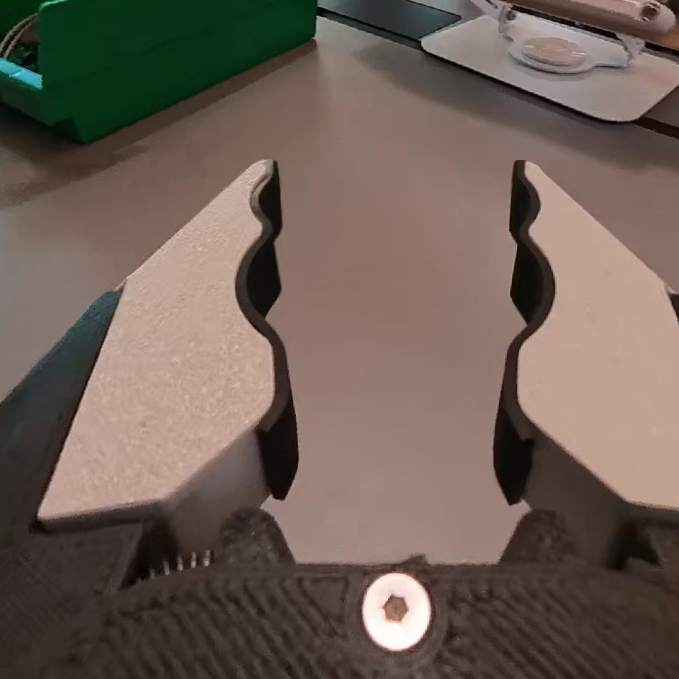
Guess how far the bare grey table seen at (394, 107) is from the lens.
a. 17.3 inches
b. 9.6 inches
a. 17.3 inches
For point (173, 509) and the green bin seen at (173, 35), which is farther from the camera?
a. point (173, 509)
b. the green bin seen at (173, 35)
b. the green bin seen at (173, 35)
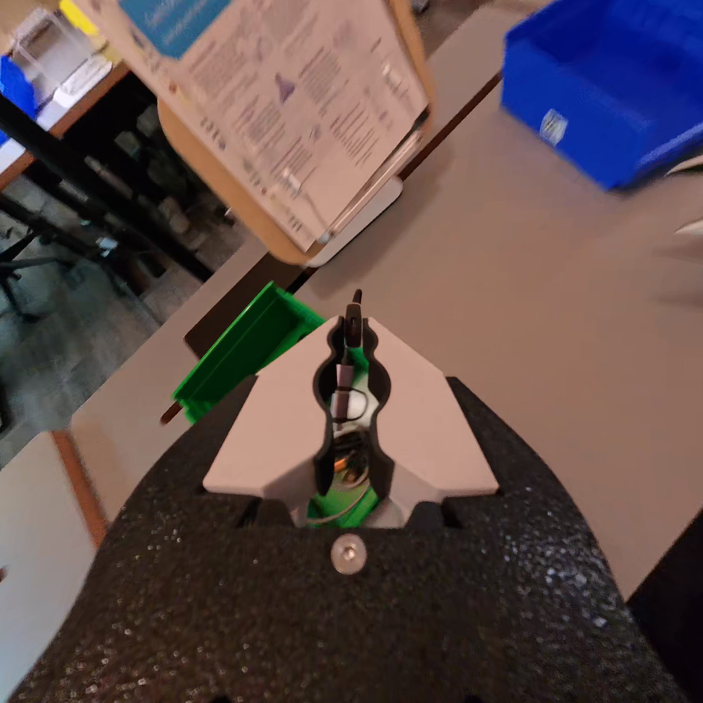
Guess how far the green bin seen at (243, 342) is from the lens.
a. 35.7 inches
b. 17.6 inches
b. 17.6 inches
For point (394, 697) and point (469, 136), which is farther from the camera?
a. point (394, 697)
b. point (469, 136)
b. point (469, 136)
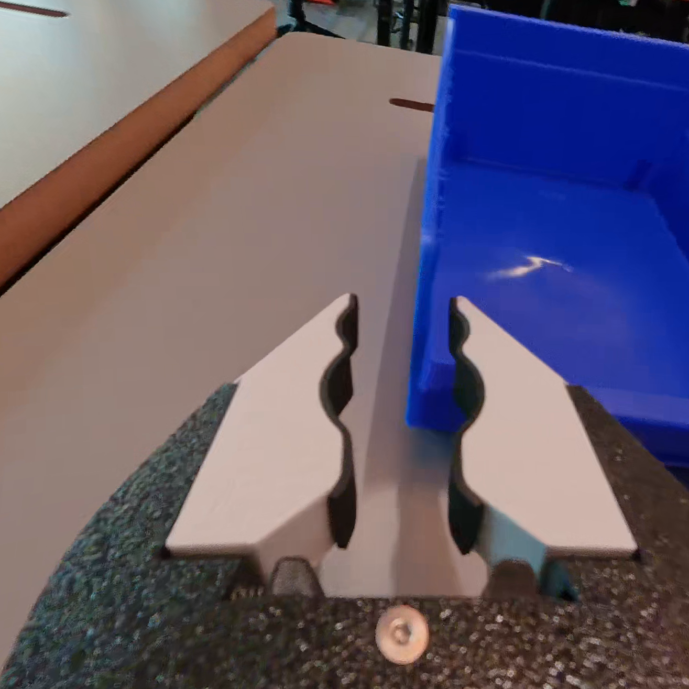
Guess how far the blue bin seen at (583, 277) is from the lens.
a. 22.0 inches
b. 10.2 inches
b. 10.2 inches
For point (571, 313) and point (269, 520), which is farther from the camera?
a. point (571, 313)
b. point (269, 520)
a. point (571, 313)
